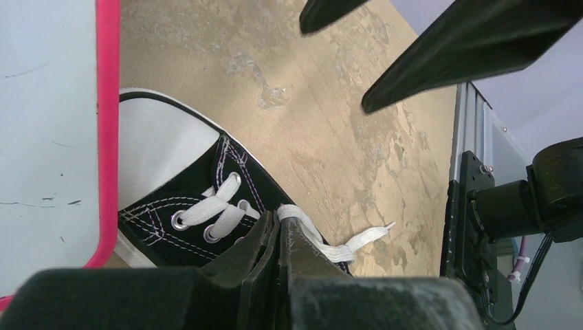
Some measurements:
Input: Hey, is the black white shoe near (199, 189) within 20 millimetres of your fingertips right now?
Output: No.
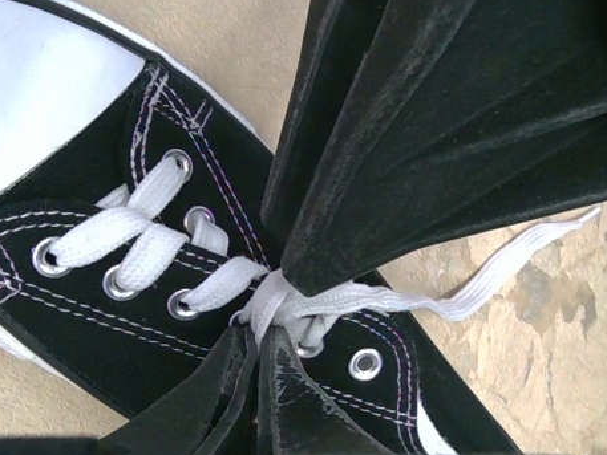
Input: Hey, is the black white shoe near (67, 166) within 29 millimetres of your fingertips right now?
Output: No.
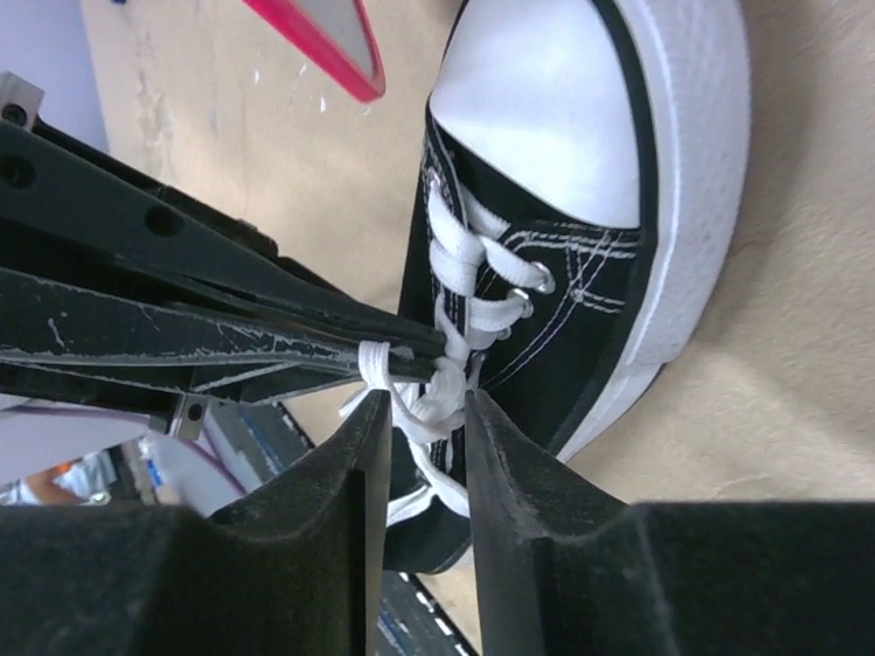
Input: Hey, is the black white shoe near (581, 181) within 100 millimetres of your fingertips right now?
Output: Yes.
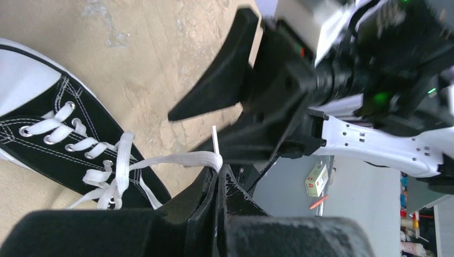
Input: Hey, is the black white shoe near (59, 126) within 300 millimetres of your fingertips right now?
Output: Yes.
